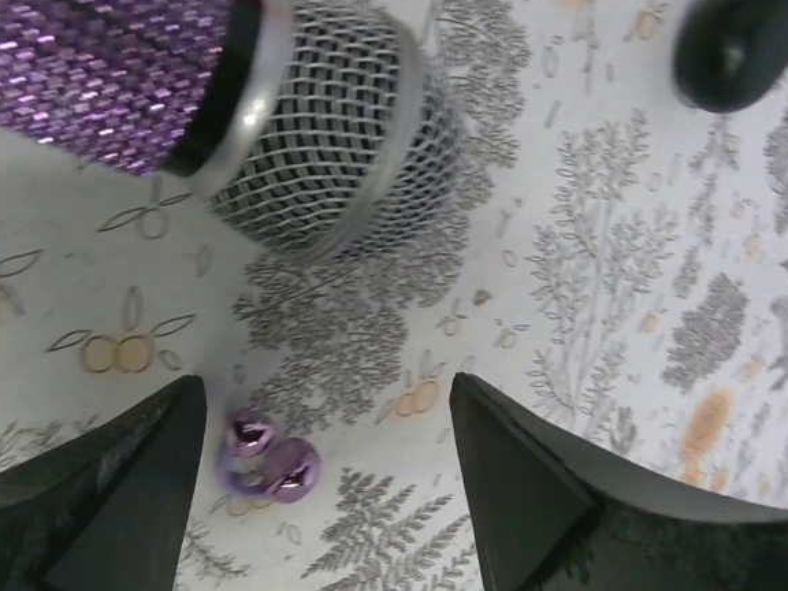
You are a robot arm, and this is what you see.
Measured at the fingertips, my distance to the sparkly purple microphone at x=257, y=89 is 0.079m.
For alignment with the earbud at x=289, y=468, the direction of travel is left.
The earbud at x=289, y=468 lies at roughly 0.170m from the camera.
